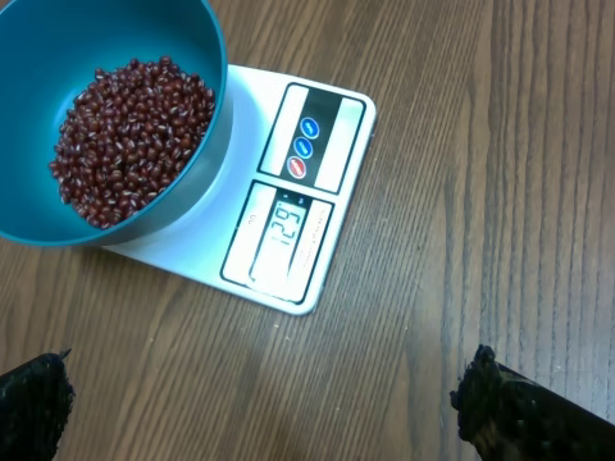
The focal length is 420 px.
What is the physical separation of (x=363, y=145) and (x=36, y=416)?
23.5 centimetres

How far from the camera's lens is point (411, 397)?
24.8cm

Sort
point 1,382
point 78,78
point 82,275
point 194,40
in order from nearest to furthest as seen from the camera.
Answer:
1. point 1,382
2. point 194,40
3. point 78,78
4. point 82,275

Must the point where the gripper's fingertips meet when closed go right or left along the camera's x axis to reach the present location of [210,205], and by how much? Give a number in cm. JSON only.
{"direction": "left", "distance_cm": 5.5}

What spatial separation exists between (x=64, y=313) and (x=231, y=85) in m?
0.204

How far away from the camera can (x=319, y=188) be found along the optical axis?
0.881 feet

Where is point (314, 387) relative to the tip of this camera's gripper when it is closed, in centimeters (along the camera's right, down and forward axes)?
(1.3, 6.2, 16.1)

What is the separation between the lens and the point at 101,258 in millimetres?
296

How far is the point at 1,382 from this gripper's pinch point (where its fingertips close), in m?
0.053

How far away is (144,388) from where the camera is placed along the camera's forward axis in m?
0.268

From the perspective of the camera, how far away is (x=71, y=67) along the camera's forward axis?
0.268 meters

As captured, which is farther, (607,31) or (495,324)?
(607,31)

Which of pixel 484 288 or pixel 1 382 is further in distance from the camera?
pixel 484 288

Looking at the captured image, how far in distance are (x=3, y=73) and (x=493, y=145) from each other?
1.024 ft

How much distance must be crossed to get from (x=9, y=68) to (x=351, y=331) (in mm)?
268

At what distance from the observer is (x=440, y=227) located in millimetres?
269

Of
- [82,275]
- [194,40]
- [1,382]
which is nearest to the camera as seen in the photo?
[1,382]

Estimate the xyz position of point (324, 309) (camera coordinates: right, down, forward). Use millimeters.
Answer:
(10, 50, 266)

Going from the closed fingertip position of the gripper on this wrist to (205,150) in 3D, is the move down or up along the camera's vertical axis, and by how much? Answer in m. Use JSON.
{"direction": "up", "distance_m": 0.072}

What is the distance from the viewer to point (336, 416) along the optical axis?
25.0cm

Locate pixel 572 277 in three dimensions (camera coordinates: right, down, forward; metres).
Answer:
(0.153, 0.027, 0.253)

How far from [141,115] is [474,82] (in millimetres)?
221

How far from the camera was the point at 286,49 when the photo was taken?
31.7 centimetres

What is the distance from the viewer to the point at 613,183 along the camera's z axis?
0.862 feet

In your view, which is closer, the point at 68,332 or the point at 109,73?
the point at 109,73

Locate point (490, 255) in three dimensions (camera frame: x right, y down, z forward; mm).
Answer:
(110, 15, 262)
